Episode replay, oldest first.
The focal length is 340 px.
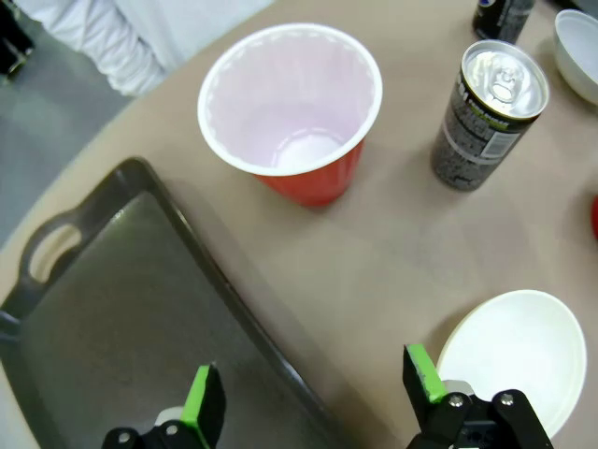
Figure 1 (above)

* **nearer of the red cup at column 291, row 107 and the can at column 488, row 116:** The can
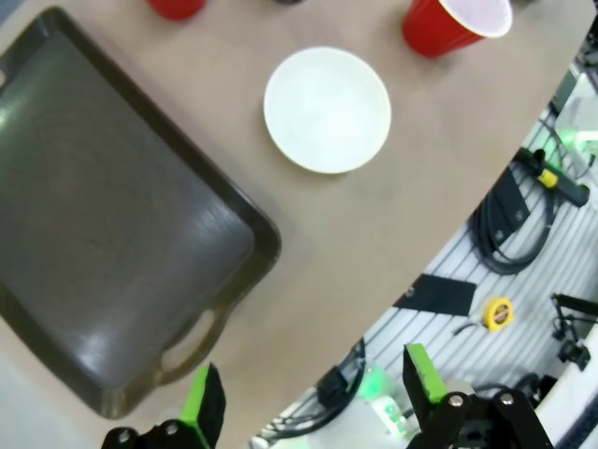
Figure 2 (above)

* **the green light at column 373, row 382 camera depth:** 50 cm
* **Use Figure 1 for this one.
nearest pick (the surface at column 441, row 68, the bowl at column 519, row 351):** The bowl at column 519, row 351
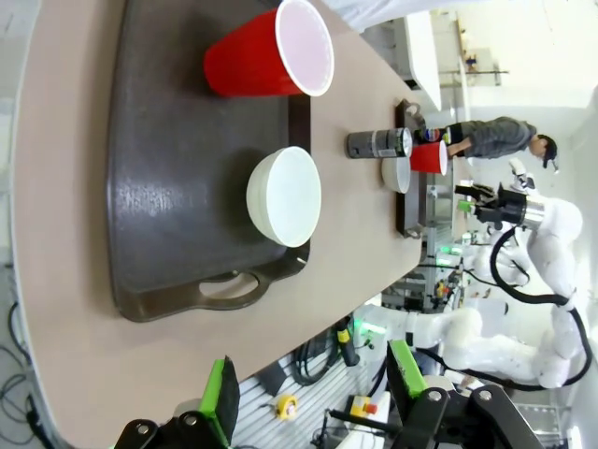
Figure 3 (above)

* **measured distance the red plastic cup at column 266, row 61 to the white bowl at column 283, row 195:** 14 cm
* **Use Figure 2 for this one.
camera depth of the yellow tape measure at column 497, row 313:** 53 cm
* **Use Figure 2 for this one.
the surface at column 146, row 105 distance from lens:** 28 cm
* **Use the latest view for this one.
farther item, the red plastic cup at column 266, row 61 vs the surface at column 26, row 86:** The red plastic cup at column 266, row 61
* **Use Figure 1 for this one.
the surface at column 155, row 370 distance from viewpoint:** 24 cm
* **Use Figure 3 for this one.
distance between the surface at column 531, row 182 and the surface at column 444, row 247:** 223 cm
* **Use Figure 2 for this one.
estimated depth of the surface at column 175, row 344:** 32 cm
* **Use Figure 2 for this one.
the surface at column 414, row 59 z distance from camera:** 34 cm
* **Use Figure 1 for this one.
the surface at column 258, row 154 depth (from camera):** 24 cm
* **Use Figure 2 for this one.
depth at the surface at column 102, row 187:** 29 cm
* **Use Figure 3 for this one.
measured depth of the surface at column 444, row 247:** 276 cm
